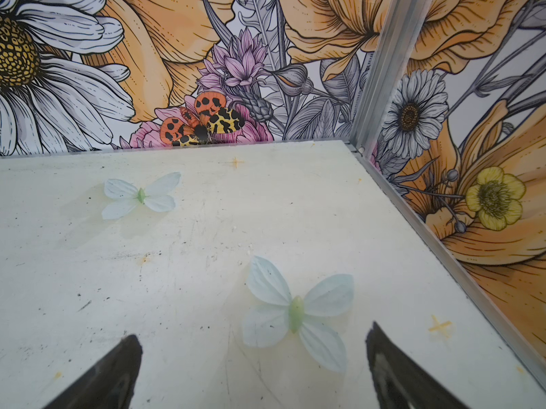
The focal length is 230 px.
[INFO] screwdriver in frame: No
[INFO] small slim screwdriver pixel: Not in view
[INFO] spatial distance point (x=61, y=61) to point (x=78, y=389) (centimeters): 42.3
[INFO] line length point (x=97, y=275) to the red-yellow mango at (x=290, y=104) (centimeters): No red-yellow mango in this image
[INFO] point (x=31, y=265) vs point (x=464, y=196) nearer: point (x=31, y=265)
